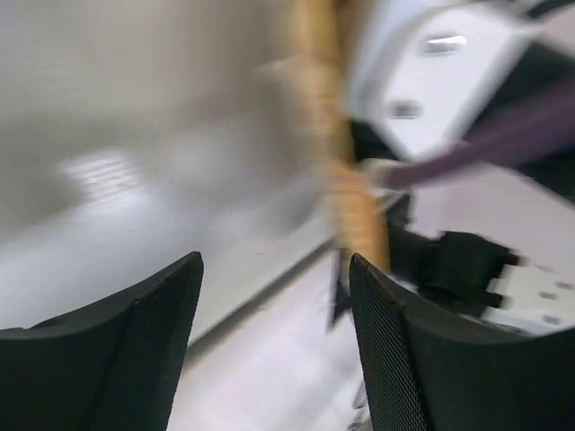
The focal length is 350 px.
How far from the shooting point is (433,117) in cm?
11.3

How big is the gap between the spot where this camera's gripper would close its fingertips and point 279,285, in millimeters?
175

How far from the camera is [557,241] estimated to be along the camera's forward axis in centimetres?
57.7

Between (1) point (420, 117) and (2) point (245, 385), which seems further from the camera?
(2) point (245, 385)

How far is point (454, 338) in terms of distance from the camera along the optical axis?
6.2 cm

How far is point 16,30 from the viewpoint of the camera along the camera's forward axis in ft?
0.41

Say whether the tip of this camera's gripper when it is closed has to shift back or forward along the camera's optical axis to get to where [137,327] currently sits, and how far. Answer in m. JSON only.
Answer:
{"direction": "back", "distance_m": 0.063}

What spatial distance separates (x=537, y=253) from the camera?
604 mm

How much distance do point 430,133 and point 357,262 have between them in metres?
0.05

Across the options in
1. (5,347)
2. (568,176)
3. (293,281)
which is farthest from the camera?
(293,281)

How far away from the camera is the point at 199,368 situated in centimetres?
25.7

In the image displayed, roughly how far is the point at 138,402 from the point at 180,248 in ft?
0.44

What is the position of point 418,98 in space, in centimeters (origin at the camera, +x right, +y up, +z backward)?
(4.0, 3.7, -10.8)

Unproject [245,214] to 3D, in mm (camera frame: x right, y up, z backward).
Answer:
(-30, 3, -255)

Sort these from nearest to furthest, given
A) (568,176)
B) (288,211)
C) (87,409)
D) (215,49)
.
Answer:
1. (87,409)
2. (568,176)
3. (215,49)
4. (288,211)

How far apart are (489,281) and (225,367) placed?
264 millimetres

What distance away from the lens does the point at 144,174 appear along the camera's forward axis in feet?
0.59

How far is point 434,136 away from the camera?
0.12m

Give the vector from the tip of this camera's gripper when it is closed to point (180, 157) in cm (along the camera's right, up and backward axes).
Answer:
(-5.4, 5.1, -4.6)

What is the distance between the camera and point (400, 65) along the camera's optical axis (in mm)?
101

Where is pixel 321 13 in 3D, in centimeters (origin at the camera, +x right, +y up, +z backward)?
(1.0, 6.3, -10.7)

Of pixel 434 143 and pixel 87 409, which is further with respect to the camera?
pixel 434 143

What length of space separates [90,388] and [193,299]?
2.77 inches

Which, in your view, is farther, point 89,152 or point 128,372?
point 89,152

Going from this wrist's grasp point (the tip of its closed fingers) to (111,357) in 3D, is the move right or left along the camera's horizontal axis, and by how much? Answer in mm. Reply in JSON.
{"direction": "left", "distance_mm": 31}

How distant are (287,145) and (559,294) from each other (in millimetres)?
289
